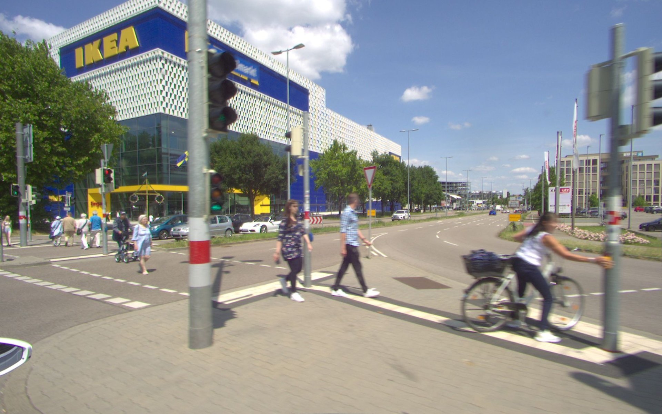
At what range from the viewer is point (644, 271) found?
32.9 feet

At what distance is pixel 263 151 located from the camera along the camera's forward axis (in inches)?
1580

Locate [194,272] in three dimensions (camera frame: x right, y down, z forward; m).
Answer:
(-3.63, 1.49, 8.98)

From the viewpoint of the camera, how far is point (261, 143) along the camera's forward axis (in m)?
45.7

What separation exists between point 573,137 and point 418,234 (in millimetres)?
14190

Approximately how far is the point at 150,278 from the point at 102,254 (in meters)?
6.52

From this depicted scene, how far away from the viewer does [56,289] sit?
22.1ft

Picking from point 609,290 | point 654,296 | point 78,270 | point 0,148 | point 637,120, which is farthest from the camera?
point 0,148

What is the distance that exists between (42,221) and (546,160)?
66.4 meters

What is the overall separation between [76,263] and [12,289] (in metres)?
3.73

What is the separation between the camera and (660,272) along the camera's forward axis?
32.2 feet

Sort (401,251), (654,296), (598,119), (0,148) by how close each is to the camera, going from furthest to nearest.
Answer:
(0,148)
(401,251)
(654,296)
(598,119)

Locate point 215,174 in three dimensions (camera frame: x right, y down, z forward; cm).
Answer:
(-125, -40, 365)

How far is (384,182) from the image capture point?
7398 centimetres

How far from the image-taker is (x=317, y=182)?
203 feet

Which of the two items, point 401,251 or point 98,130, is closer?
point 401,251

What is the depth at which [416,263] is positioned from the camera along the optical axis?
11095mm

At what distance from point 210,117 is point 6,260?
1139 centimetres

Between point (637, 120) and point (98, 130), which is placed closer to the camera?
point (637, 120)

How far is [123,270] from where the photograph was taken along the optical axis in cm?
928

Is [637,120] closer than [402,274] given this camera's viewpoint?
Yes

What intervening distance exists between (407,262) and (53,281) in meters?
9.67

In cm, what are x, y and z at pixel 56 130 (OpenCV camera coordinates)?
(-2451, -705, 3016)
